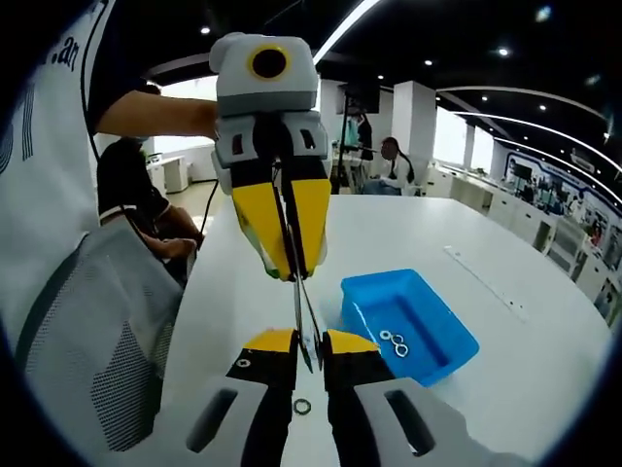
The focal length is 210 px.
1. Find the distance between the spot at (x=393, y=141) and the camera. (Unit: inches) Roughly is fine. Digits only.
75
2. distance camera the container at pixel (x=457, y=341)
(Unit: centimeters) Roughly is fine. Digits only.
18
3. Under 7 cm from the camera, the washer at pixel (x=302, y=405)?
no
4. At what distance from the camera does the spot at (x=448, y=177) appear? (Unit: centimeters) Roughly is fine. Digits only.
251
